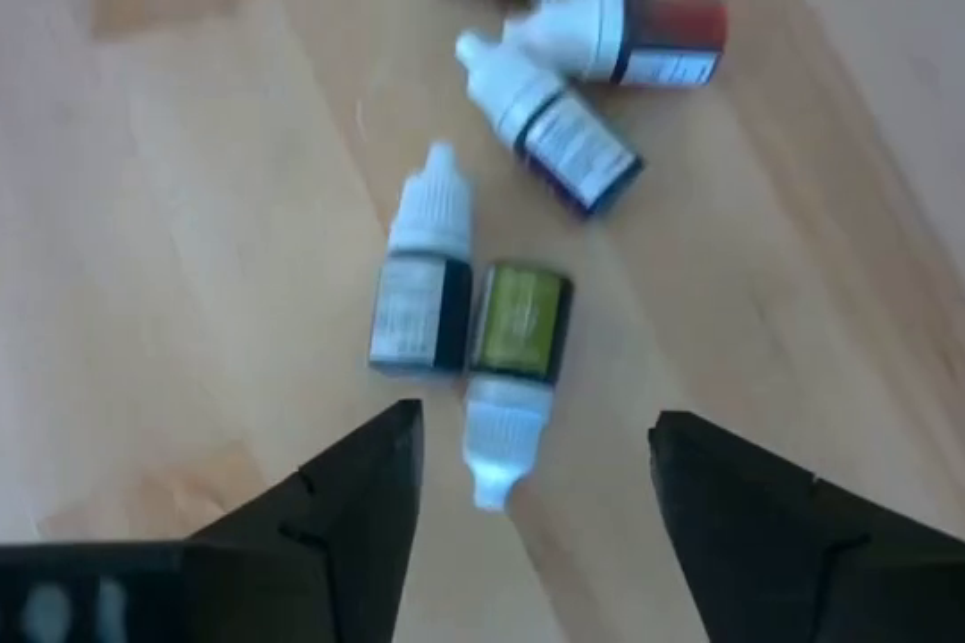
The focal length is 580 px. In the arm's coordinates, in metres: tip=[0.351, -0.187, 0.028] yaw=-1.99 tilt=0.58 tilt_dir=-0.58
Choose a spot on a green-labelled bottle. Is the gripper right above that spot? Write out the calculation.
Green-labelled bottle: at (511, 372)
Where the gripper would land: (537, 429)
Error right in the picture ≈ -0.005 m
Error up in the picture ≈ 0.012 m
Picture right, in the arm's axes = (cos(yaw), sin(yaw)) = (cos(-1.99), sin(-1.99)) = (-0.407, -0.913)
Picture up, in the arm's axes = (-sin(yaw), cos(yaw)) = (0.913, -0.407)
Move = error right × picture right + error up × picture up = -0.005 × (-0.407, -0.913) + 0.012 × (0.913, -0.407) = (0.013, 0.000) m
New position = tip + move = (0.351, -0.187) + (0.013, 0.000) = (0.364, -0.187) m
Length of the move = √(0.013² + 0.000²) = 0.013 m
Lined up (within 0.02 m)? 0.013 < 0.02, so yes
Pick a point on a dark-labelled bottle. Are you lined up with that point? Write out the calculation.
Dark-labelled bottle: at (422, 284)
Where the gripper would land: (537, 429)
Error right in the picture ≈ -0.023 m
Error up in the picture ≈ 0.027 m
Picture right, in the arm's axes = (cos(yaw), sin(yaw)) = (cos(-1.99), sin(-1.99)) = (-0.407, -0.913)
Picture up, in the arm's axes = (-sin(yaw), cos(yaw)) = (0.913, -0.407)
Move = error right × picture right + error up × picture up = -0.023 × (-0.407, -0.913) + 0.027 × (0.913, -0.407) = (0.034, 0.010) m
New position = tip + move = (0.351, -0.187) + (0.034, 0.010) = (0.385, -0.177) m
Length of the move = √(0.034² + 0.010²) = 0.035 m
Lined up (within 0.02 m)? 0.035 ≥ 0.02, so no
